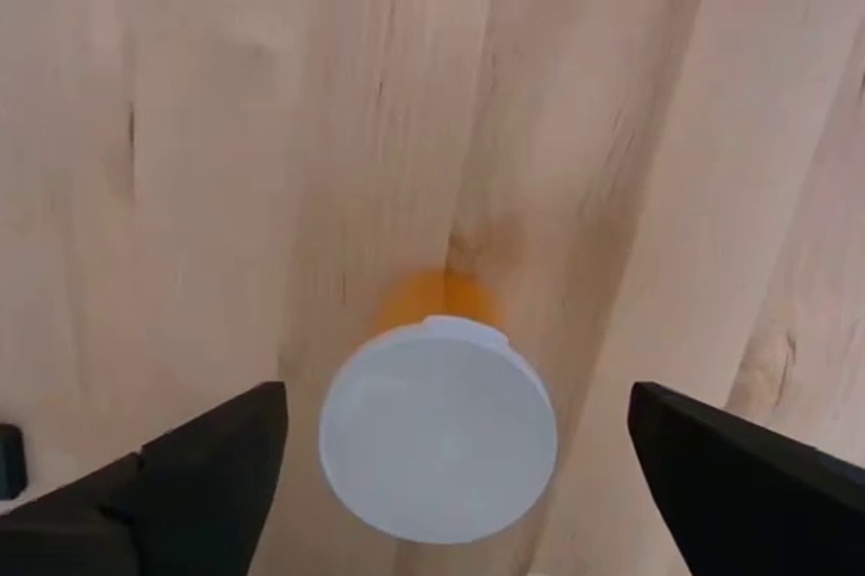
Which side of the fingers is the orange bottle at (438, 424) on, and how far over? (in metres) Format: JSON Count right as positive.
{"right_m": -0.006}
